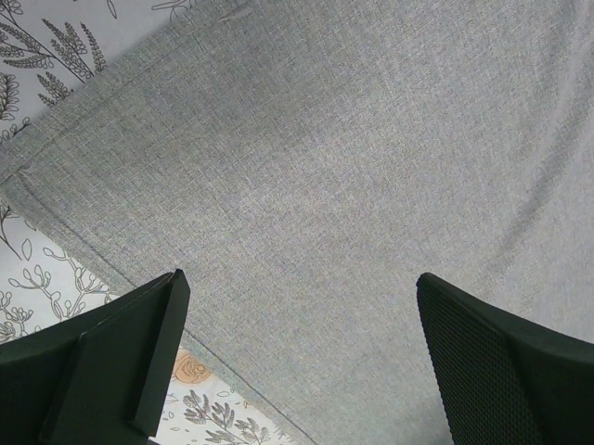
How much larger is the depth of the surface at x=440, y=108 than that of the surface at x=36, y=249? No need to be exact. Tell me briefly.
Measured from the camera, the surface at x=440, y=108 sits behind the surface at x=36, y=249 by 4 centimeters.
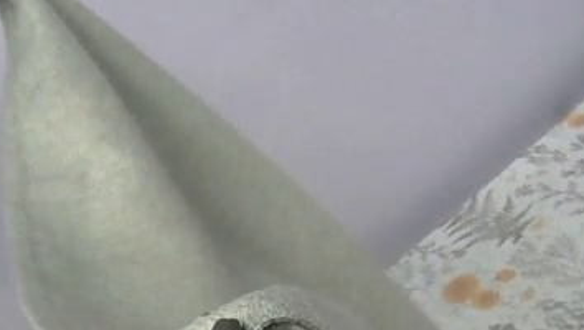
How much larger is the depth of the surface at x=503, y=22 than that of the surface at x=569, y=261? No need to be exact. Tell me briefly.
Measured from the camera, the surface at x=503, y=22 sits behind the surface at x=569, y=261 by 19 centimeters.
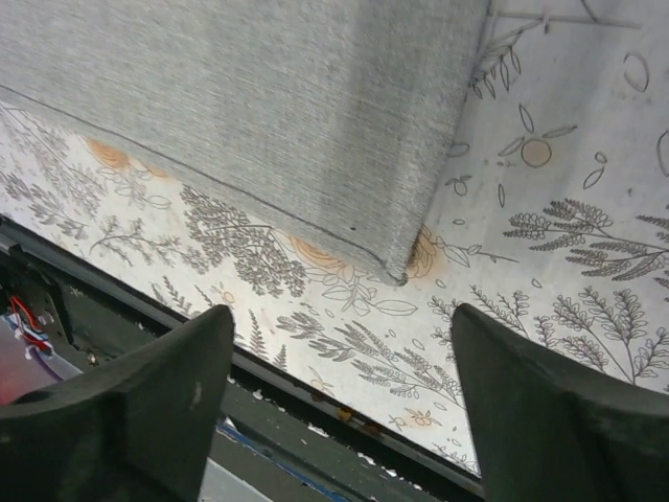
How much larger is the depth of the surface at x=445, y=360 than that of the surface at x=122, y=398? No need to be exact. Tell me briefly.
Measured from the camera, the surface at x=445, y=360 sits behind the surface at x=122, y=398 by 13 centimeters.
